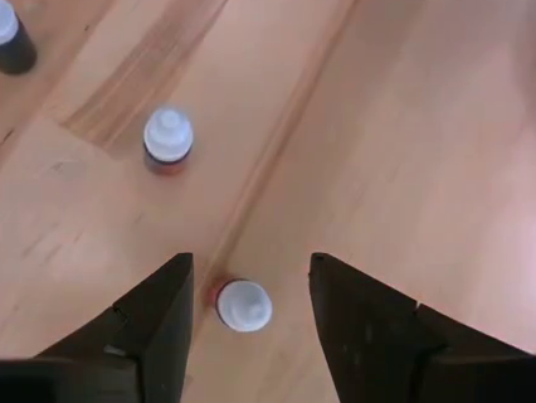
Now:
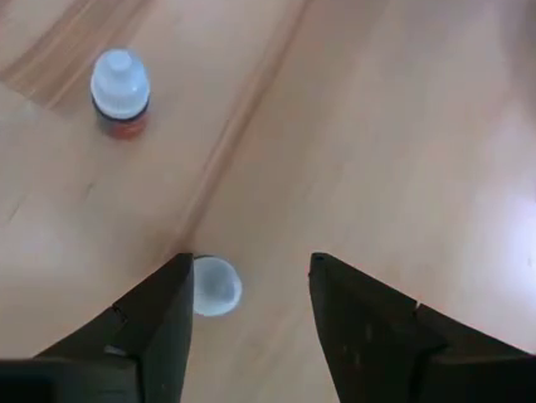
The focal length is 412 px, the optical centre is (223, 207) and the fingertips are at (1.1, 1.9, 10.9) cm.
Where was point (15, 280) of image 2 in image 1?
[78, 295]
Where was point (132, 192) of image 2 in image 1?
[175, 221]
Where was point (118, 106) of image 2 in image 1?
[166, 152]
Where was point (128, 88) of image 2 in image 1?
[176, 140]
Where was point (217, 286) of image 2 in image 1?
[251, 306]
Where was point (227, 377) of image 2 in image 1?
[257, 387]
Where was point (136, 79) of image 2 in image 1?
[183, 133]
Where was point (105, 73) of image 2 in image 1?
[157, 128]
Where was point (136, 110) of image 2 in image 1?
[180, 155]
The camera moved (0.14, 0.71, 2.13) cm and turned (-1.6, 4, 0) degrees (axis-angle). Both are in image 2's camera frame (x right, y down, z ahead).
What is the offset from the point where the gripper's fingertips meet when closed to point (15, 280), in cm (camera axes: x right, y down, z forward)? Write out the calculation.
Same point in image 1: (78, 295)
Lens distortion: small
Corrected for the turn = (78, 295) rotated by (1.6, -4, 0) degrees = (46, 285)
Disparity in x = 46 - 15 = 31 px
Pixels from centre = 46 - 223 = -177 px
Depth = (focal length * move right - pixels from centre * move ahead) / disparity = (412 * 0.14 - (-177) * 2.13) / 31 = (57.68 - (-377.01)) / 31 = 434.69 / 31 = 14.0 cm
Right of the camera = (x - centre x) * depth / focal length = (15 - 223) * 14.0 / 412 = -7.1 cm
Down from the camera = (y - centre y) * depth / focal length = (280 - 207) * 14.0 / 412 = 2.5 cm
From the fingertips = (right, down, depth) - fingertips = (-7.1, 2.5, 14.0) - (1.1, 1.9, 10.9) = (-8.2, 0.6, 3.1) cm
Between the fingers? no
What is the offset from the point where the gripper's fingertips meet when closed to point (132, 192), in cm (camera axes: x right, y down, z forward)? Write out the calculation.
Same point in image 1: (175, 221)
Lens distortion: small
Corrected for the turn = (175, 221) rotated by (1.6, -4, 0) degrees = (146, 210)
Disparity in y = 210 - 192 = 18 px
Pixels from centre = 210 - 207 = 3 px
Depth = (focal length * move down - pixels from centre * move ahead) / disparity = (412 * 0.71 - 3 * 2.13) / 18 = (292.52 - 6.39) / 18 = 286.13 / 18 = 15.9 cm
Right of the camera = (x - centre x) * depth / focal length = (132 - 223) * 15.9 / 412 = -3.5 cm
Down from the camera = (y - centre y) * depth / focal length = (192 - 207) * 15.9 / 412 = -0.6 cm
From the fingertips = (right, down, depth) - fingertips = (-3.5, -0.6, 15.9) - (1.1, 1.9, 10.9) = (-4.6, -2.5, 5.0) cm
Between the fingers? no
